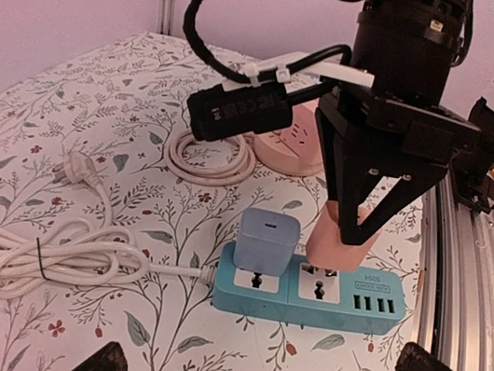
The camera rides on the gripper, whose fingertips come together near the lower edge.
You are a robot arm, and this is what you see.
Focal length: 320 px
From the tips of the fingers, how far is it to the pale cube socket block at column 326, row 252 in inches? 5.2 inches.
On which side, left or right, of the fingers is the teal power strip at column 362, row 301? Easy: right.
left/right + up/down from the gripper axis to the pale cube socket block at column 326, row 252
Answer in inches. Shift 1.8 inches right and 1.3 inches down.
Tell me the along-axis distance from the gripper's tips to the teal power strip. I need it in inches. Roughly 4.7 inches.
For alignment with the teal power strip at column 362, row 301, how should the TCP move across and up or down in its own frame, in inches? Move the gripper 3.1 inches right and 3.3 inches down.
